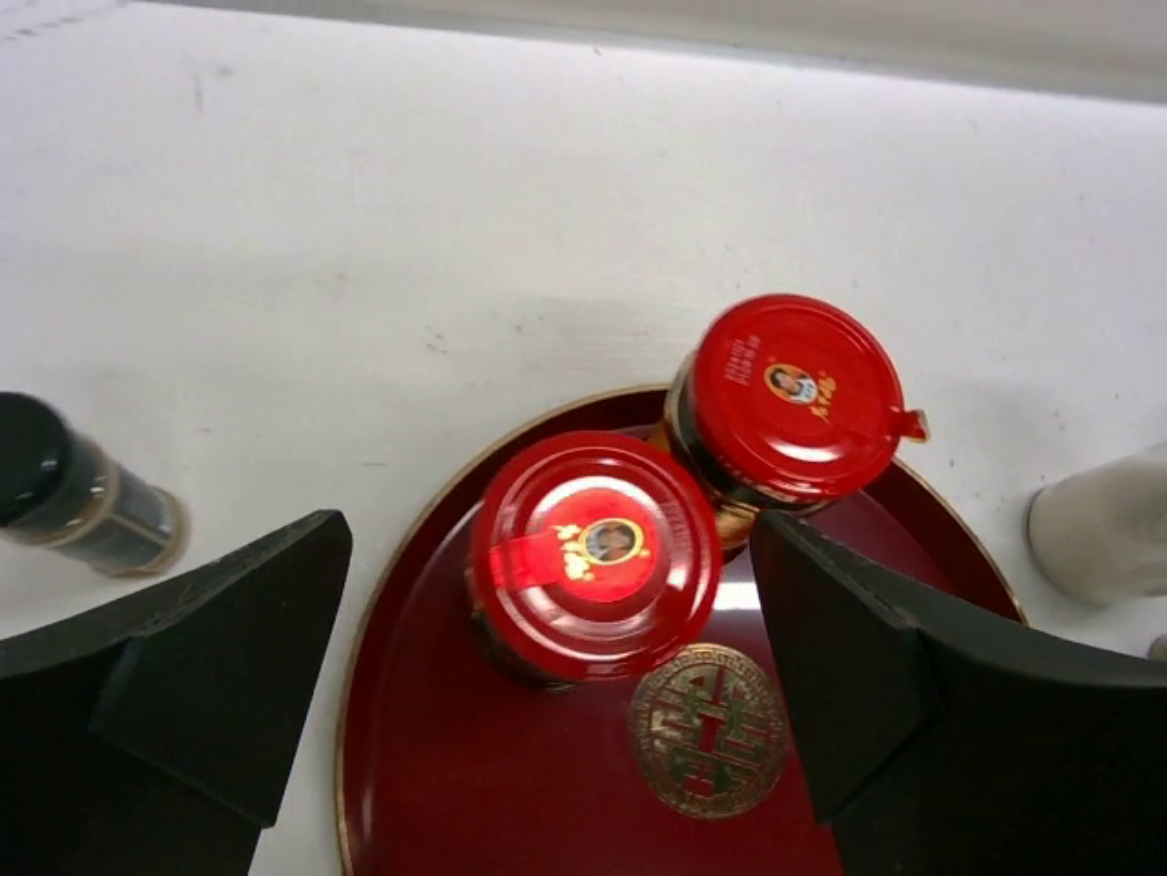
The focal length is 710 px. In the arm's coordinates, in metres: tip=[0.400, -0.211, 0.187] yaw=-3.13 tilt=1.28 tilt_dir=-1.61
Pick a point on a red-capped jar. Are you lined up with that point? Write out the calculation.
Red-capped jar: at (593, 566)
Going straight down, the gripper lands at: (528, 563)
Offset right in the picture ≈ 0.017 m
Offset up in the picture ≈ 0.000 m
Picture right, in the arm's axes = (cos(yaw), sin(yaw)) = (cos(-3.13), sin(-3.13)) = (-1.000, -0.012)
Picture up, in the arm's axes = (-sin(yaw), cos(yaw)) = (0.012, -1.000)
Move = offset right × picture right + offset up × picture up = 0.017 × (-1.000, -0.012) + 0.000 × (0.012, -1.000) = (-0.017, 0.000) m
Goal = tip + move = (0.400, -0.211) + (-0.017, 0.000) = (0.383, -0.211) m
Length of the move = √((-0.017)² + 0.000²) = 0.017 m
Lined up (within 0.02 m)? 0.017 < 0.02, so yes
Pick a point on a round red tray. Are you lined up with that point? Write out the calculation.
Round red tray: at (471, 771)
Going straight down, the gripper lands at: (528, 563)
Offset right in the picture ≈ -0.005 m
Offset up in the picture ≈ -0.052 m
Picture right, in the arm's axes = (cos(yaw), sin(yaw)) = (cos(-3.13), sin(-3.13)) = (-1.000, -0.012)
Picture up, in the arm's axes = (-sin(yaw), cos(yaw)) = (0.012, -1.000)
Move = offset right × picture right + offset up × picture up = -0.005 × (-1.000, -0.012) + (-0.052) × (0.012, -1.000) = (0.004, 0.052) m
Goal = tip + move = (0.400, -0.211) + (0.004, 0.052) = (0.404, -0.159) m
Length of the move = √(0.004² + 0.052²) = 0.052 m
Lined up (within 0.02 m)? 0.052 ≥ 0.02, so no
